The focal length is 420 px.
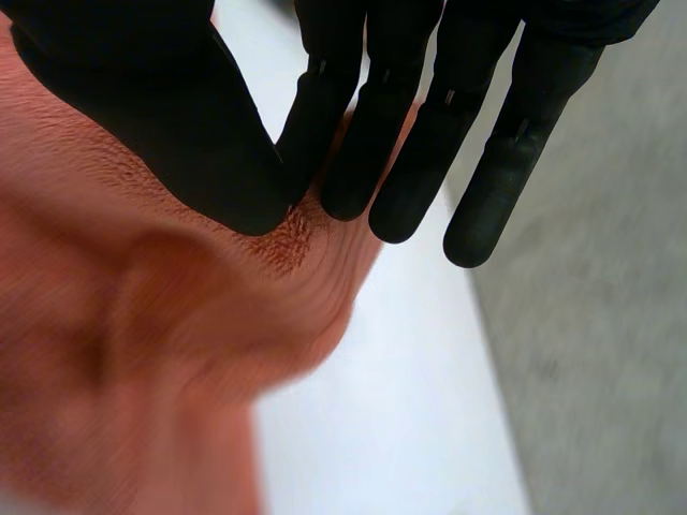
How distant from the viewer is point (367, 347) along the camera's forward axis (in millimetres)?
377

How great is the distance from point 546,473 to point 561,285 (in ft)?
0.791

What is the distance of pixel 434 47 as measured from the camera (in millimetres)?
761

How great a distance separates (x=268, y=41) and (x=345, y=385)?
33.6 cm

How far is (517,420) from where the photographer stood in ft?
1.857

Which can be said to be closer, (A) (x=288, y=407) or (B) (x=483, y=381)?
(A) (x=288, y=407)

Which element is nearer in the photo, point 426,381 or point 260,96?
point 260,96

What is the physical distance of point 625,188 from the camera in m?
0.529

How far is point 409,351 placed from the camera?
0.430 metres

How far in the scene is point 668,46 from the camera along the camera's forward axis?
52.4 cm

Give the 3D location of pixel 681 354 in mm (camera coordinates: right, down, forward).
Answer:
(382, 113, 468)

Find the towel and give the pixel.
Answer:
(141, 323)

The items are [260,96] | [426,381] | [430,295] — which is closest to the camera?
[260,96]

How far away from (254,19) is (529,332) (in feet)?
1.664

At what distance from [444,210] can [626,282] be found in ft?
0.839

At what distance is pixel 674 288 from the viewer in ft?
1.579

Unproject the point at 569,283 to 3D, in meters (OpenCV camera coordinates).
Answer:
(0.302, 0.039, 0.553)

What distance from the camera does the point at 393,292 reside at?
44.3 centimetres
